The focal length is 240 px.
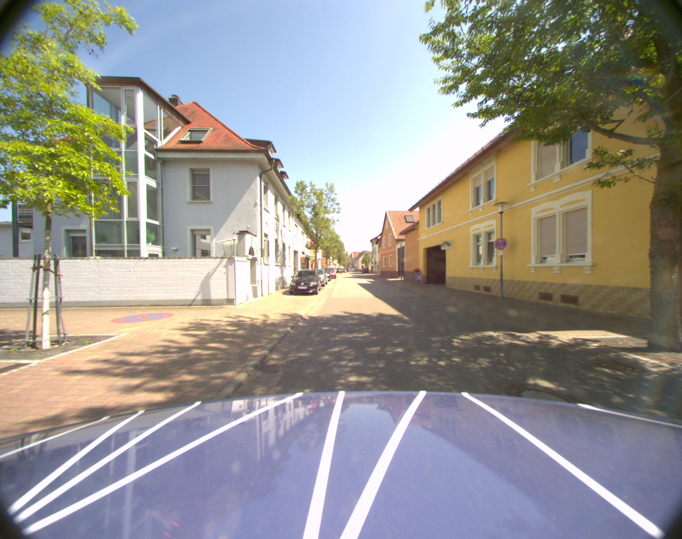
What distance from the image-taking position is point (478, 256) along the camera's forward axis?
1410 cm

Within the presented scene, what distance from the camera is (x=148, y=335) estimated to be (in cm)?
588

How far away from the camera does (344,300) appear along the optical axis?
11765 millimetres

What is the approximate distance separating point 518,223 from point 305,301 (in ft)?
34.2

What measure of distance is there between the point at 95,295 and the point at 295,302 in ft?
25.1

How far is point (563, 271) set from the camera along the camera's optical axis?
855cm

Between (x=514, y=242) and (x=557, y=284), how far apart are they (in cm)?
272

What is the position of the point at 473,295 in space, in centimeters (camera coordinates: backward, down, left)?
(-1238, 121, -677)

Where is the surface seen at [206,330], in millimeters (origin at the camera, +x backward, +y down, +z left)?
(-6384, 1553, 3606)

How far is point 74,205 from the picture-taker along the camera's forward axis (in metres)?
4.44

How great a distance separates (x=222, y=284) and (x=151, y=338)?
3.96 m

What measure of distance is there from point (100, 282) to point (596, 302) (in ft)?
56.9

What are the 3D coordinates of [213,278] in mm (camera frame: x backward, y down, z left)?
(-9501, 269, 5108)

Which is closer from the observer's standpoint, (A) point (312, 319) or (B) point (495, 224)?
(A) point (312, 319)

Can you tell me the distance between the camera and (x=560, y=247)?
28.4ft

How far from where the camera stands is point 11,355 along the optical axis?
456cm

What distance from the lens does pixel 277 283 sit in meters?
16.6

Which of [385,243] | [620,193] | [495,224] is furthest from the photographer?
[385,243]

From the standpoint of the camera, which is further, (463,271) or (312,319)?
(463,271)

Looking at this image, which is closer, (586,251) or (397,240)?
(586,251)

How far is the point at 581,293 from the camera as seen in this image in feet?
26.0

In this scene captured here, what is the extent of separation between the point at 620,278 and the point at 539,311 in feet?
6.98

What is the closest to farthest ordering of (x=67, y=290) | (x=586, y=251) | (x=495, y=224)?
(x=586, y=251) → (x=67, y=290) → (x=495, y=224)
